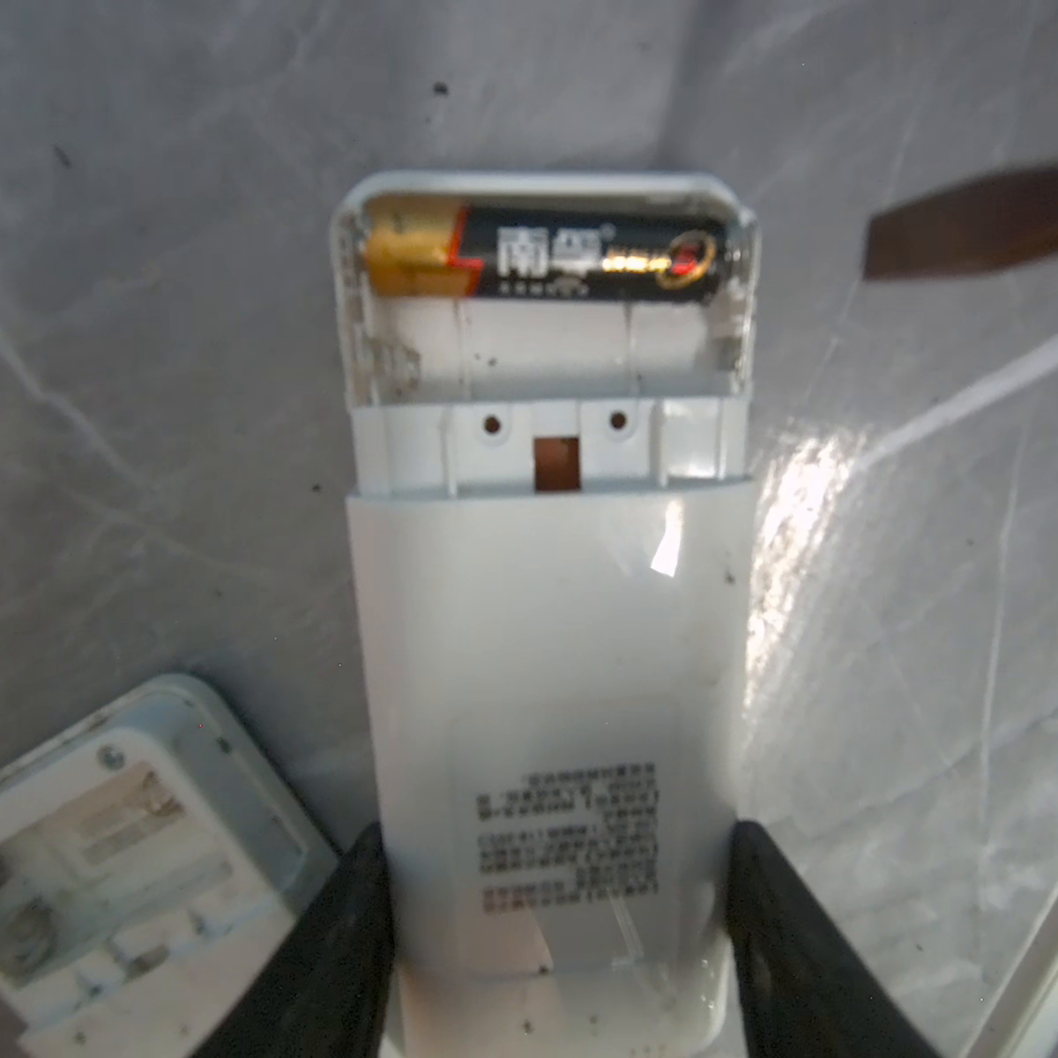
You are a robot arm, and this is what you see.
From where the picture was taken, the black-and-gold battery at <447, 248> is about 7 cm away.
